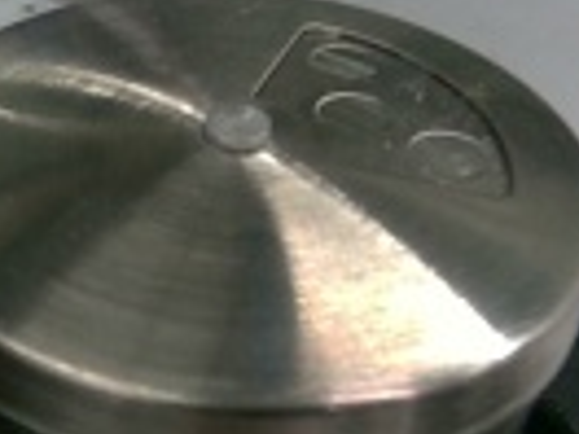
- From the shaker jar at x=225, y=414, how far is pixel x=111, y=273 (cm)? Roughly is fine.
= 1
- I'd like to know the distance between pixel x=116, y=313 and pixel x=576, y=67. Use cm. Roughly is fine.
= 26
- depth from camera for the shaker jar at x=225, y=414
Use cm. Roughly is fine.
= 4
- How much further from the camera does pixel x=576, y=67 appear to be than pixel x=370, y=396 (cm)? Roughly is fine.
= 25
